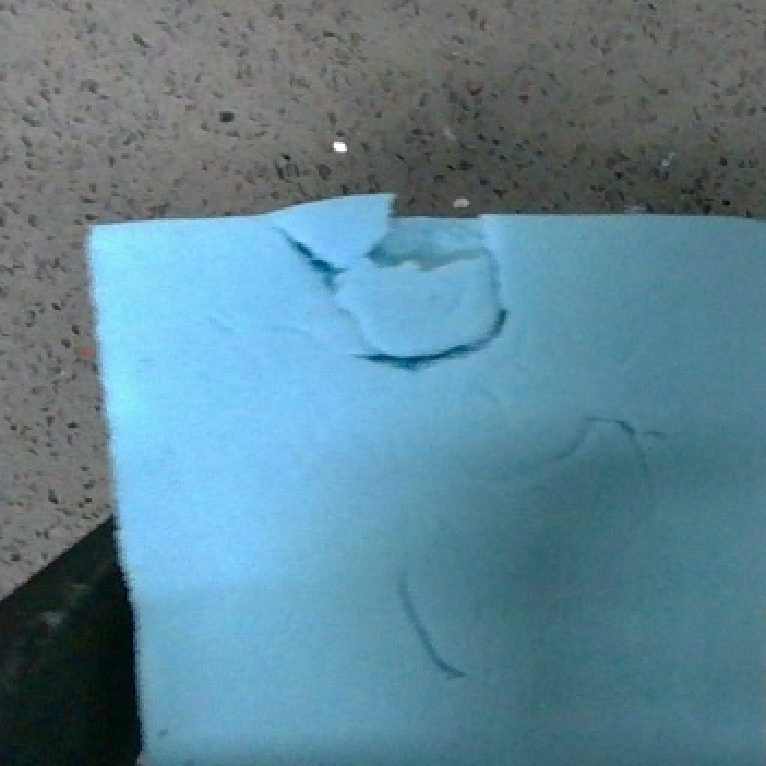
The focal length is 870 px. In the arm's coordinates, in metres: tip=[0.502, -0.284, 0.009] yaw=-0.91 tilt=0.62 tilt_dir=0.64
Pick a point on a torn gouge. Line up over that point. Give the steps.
Torn gouge: pixel (417, 291)
Where the gripper would land: (544, 515)
Offset right in the image ~ -0.015 m
Offset up in the image ~ 0.021 m
Image right, in the arm's axes = (cos(yaw), sin(yaw)) = (cos(-0.91), sin(-0.91)) = (0.614, -0.790)
Image up, in the arm's axes = (-sin(yaw), cos(yaw)) = (0.790, 0.614)
Move = offset right * image right + offset up * image up = -0.015 * (0.614, -0.790) + 0.021 * (0.790, 0.614) = (0.007, 0.025) m
Target = tip + move = (0.502, -0.284) + (0.007, 0.025) = (0.509, -0.259) m
Distance to move = sqrt(0.007**2 + 0.025**2) = 0.026 m
Lined up before the move (within 0.02 m)? 0.026 >= 0.02, so no
